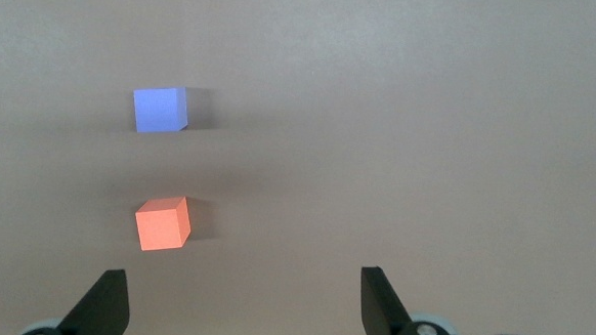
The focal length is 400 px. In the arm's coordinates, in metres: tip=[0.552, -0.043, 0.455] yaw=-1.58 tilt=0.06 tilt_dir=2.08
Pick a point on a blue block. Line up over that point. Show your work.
Blue block: pixel (160, 108)
Going straight down, the gripper lands at: (275, 126)
Offset right in the picture ≈ -0.159 m
Offset up in the picture ≈ 0.037 m
Picture right, in the arm's axes = (cos(yaw), sin(yaw)) = (cos(-1.58), sin(-1.58)) = (-0.009, -1.000)
Picture up, in the arm's axes = (-sin(yaw), cos(yaw)) = (1.000, -0.009)
Move = offset right * picture right + offset up * picture up = -0.159 * (-0.009, -1.000) + 0.037 * (1.000, -0.009) = (0.038, 0.159) m
New position = tip + move = (0.552, -0.043) + (0.038, 0.159) = (0.590, 0.116) m
Length of the move = sqrt(0.038^2 + 0.159^2) = 0.163 m
Lined up before the move (within 0.02 m)? 0.163 >= 0.02, so no
